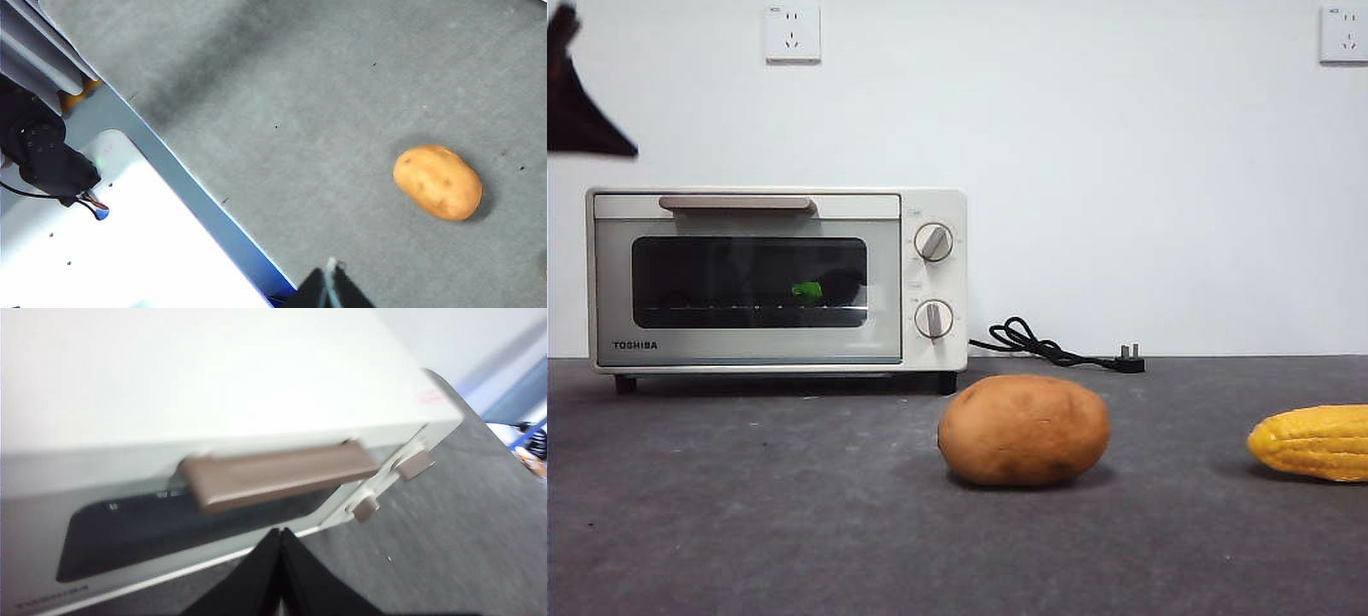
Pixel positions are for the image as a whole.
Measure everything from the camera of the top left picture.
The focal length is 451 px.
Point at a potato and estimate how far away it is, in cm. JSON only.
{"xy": [437, 183], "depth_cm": 42.6}
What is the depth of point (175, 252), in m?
0.512
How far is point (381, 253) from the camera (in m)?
0.465
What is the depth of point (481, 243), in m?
0.448
